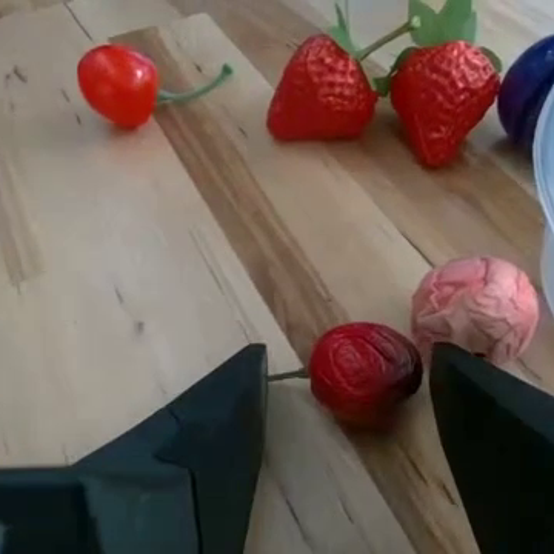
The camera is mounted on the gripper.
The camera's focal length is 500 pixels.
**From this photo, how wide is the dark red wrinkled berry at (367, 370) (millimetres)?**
21 millimetres.

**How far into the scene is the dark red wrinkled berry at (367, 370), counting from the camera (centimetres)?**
9.9 centimetres.

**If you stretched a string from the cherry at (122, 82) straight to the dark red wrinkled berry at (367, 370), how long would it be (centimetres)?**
12.3 centimetres.

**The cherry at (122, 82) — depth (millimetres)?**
158 millimetres.

